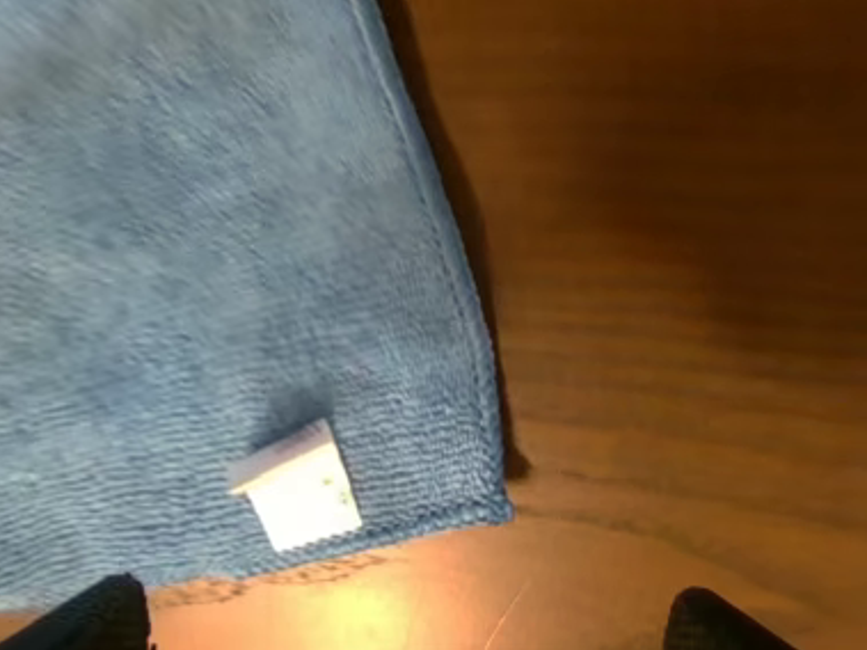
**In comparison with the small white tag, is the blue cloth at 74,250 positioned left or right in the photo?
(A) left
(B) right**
(A)

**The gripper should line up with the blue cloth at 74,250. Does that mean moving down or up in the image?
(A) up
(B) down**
(A)

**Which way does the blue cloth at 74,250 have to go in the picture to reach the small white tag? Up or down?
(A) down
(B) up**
(A)

